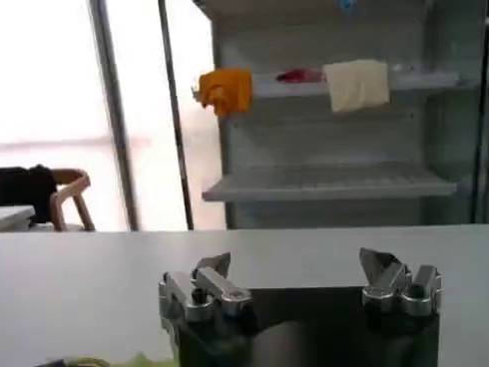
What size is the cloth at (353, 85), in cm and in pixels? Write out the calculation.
Real size ≈ 18.8 cm
Edge pixels: (329, 89), (387, 80)
Size in pixels = sqrt((387 - 329)^2 + (89 - 80)^2) = 59 px
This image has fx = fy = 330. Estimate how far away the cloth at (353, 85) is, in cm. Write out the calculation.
Distance from the camera = focal length * real size / size in pixels = 330 * 18.8 / 59 = 105.2 cm
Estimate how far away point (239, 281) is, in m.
0.47
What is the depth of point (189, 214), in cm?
114.3
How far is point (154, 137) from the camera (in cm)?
182.7
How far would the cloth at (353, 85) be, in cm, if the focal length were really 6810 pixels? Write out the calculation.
Distance from the camera = focal length * real size / size in pixels = 6810 * 18.8 / 59 = 2170.0 cm
